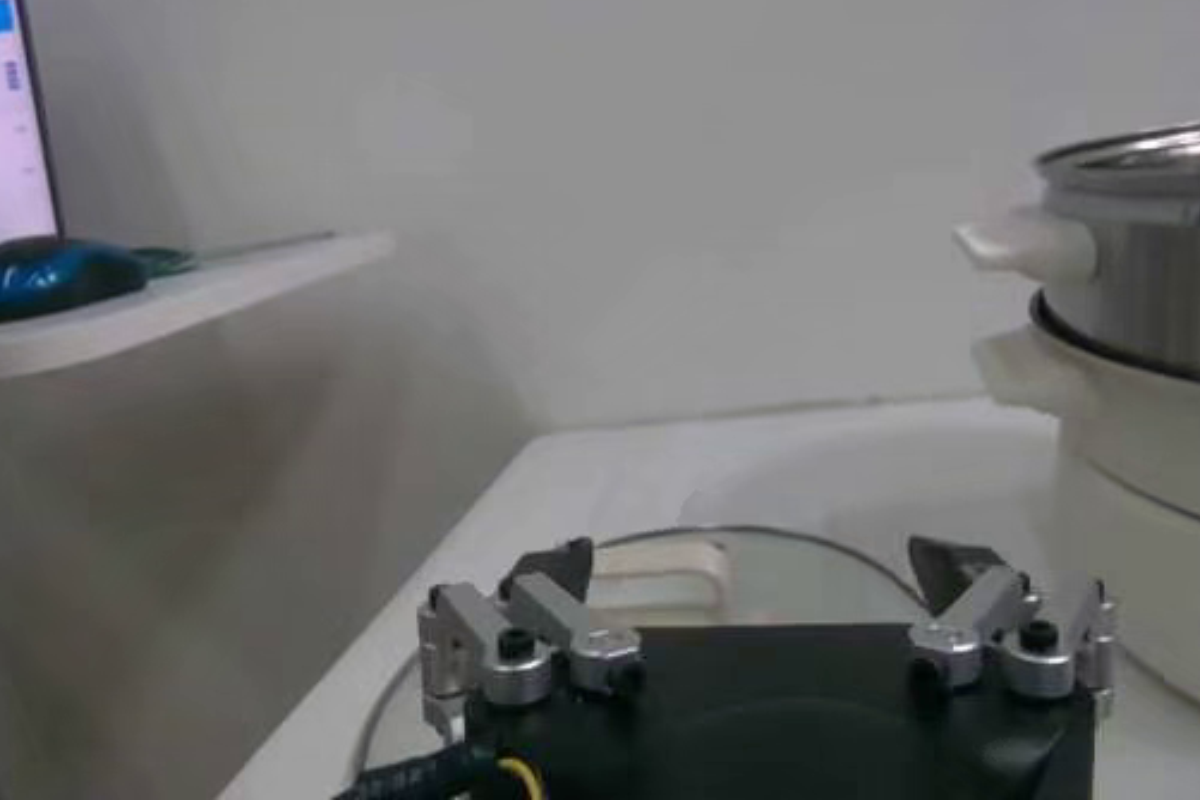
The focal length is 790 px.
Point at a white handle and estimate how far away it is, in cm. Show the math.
Position in the image: (1035, 245)
Opposite edges: (961, 245), (1095, 245)
Apparent size = 1095 - 961 = 134 px
Physical size ≈ 5.2 cm
Depth = focal length × physical size / apparent size = 790 × 5.2 / 134 = 30.7 cm
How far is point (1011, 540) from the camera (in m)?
0.468
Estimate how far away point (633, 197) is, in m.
0.679
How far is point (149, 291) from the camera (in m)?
0.454
